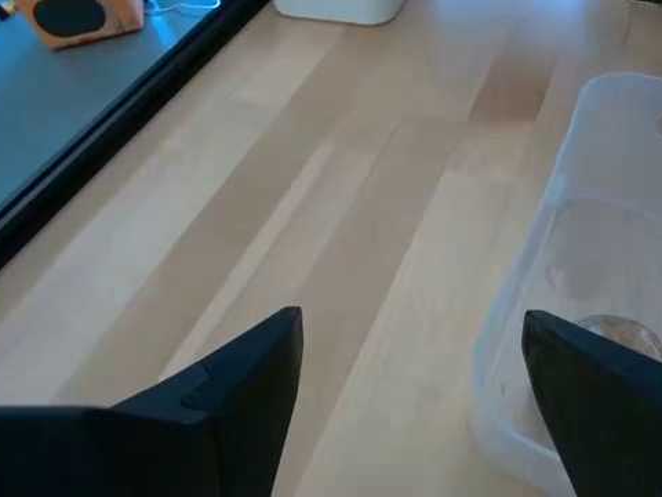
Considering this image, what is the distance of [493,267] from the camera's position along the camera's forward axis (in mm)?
255

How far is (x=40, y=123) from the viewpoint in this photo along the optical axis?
1890mm

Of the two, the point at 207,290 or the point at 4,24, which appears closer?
the point at 207,290

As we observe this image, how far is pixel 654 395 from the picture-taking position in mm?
61

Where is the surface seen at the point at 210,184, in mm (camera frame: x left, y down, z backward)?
(85, -46, -325)

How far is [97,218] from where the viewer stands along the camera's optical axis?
1.049 feet

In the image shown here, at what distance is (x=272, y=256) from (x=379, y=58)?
212mm

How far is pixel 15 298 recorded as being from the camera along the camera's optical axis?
290mm

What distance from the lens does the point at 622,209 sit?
0.868 feet

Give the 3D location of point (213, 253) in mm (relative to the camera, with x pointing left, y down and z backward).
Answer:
(74, 3, -290)

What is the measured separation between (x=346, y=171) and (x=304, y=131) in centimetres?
5.6

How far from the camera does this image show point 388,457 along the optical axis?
207 millimetres

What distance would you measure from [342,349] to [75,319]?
164 millimetres

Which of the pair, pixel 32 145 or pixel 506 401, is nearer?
pixel 506 401

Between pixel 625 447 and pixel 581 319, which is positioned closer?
pixel 625 447

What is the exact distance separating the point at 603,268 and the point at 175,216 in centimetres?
27.2

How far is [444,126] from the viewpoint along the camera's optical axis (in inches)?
12.86

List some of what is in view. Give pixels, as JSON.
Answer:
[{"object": "small jar", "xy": [617, 336]}]
